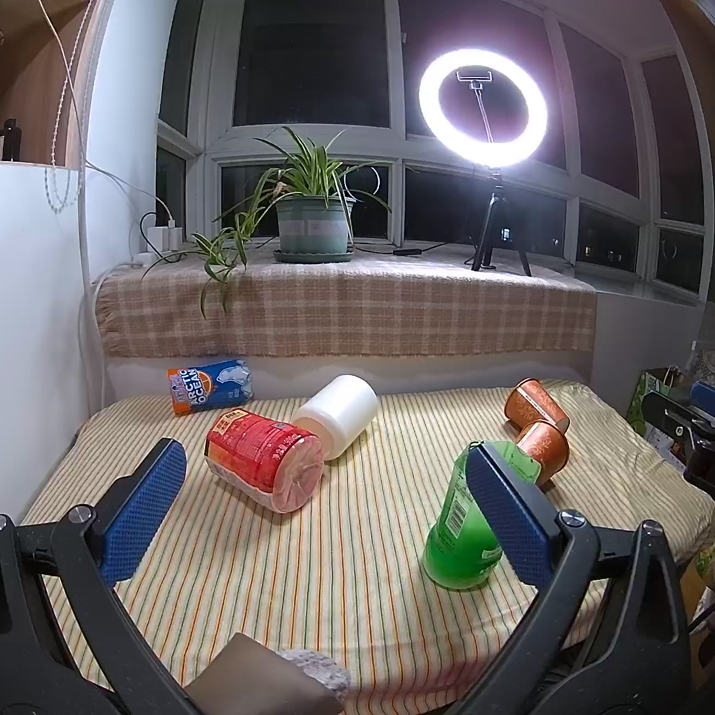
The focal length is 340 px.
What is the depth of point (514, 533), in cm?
6.8
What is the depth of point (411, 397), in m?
0.52
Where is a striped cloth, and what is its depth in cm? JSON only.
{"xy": [374, 303], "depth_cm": 49.7}
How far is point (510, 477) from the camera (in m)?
0.08
